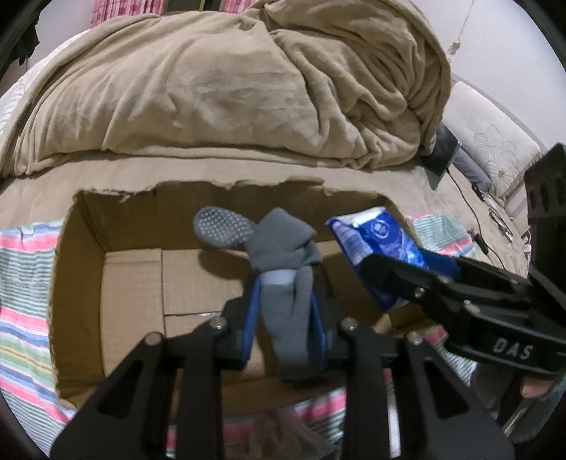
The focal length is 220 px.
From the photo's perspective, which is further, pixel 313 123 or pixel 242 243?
pixel 313 123

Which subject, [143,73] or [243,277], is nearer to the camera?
[243,277]

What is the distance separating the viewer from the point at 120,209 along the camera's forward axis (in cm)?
11.4

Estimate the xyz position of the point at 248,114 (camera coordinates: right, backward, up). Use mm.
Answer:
(-46, -269, 159)

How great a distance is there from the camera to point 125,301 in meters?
0.122

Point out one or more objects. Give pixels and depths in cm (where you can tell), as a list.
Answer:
- crumpled beige blanket (230, 88): 24.2 cm
- blue tissue pack (361, 237): 13.0 cm
- open cardboard box (81, 269)
- dark tablet (442, 152): 48.7 cm
- grey sock (283, 244): 12.0 cm

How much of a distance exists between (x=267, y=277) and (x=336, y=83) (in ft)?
1.073

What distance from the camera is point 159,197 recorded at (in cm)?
12.1

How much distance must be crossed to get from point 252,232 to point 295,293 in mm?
45

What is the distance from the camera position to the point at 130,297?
0.411 ft

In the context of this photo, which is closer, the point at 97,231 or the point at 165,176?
the point at 97,231

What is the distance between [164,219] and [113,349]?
0.104 meters

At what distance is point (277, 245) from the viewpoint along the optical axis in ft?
0.396

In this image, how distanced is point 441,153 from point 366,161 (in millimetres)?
342

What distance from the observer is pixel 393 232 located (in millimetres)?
141

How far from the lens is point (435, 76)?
0.285m

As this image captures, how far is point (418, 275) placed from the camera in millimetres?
90

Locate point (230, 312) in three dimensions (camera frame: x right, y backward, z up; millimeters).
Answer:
(-22, -86, -36)
